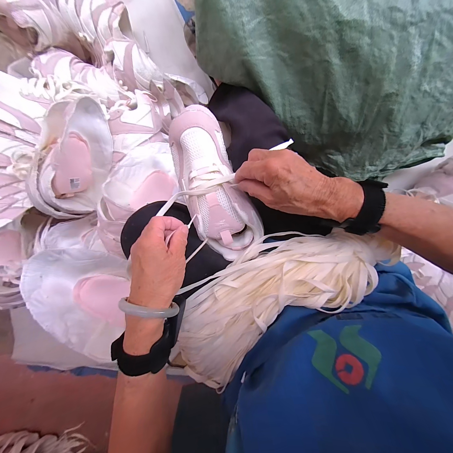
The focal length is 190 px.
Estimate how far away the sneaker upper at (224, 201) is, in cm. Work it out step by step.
Edges: (180, 113), (241, 254)
Physical size ≈ 24.5 cm
Apparent size = sqrt((241 - 180)^2 + (254 - 113)^2) = 154 px
Depth = focal length * physical size / apparent size = 190 * 24.5 / 154 = 30.2 cm
